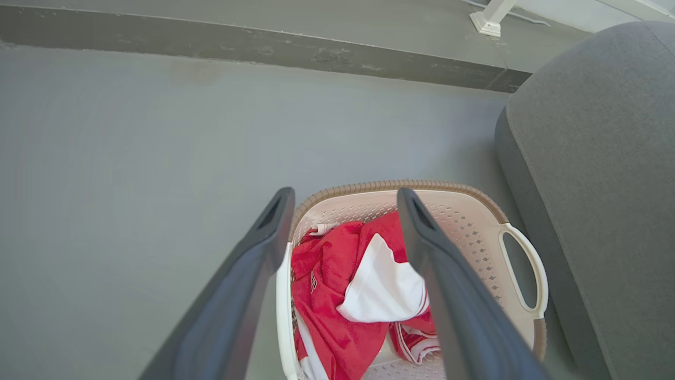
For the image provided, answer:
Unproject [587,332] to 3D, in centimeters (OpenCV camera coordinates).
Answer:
(35.8, 21.6, 34.3)

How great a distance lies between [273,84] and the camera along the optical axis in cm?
50.1

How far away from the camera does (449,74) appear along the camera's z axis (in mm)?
602

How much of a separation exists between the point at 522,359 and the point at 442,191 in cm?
30.4

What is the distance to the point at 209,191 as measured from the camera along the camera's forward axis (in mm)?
389

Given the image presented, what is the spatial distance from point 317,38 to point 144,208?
1.335ft

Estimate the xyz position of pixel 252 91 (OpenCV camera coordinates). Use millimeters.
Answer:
(-157, -169, 483)

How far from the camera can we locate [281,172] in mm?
430

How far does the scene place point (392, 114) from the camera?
0.544 metres

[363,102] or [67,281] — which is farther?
[363,102]

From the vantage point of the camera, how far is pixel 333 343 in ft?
0.927

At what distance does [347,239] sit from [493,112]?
1.771 ft

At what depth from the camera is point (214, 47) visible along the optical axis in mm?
469

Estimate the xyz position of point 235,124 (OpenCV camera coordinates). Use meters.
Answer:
(-0.173, -0.098, 0.445)

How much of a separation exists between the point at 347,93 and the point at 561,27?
873mm

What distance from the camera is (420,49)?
1.799 feet

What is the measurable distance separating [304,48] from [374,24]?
17.0cm

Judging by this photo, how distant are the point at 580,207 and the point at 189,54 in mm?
692

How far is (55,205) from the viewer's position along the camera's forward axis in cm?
32.9

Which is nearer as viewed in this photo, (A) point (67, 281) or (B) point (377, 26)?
(A) point (67, 281)

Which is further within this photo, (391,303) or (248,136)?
(248,136)
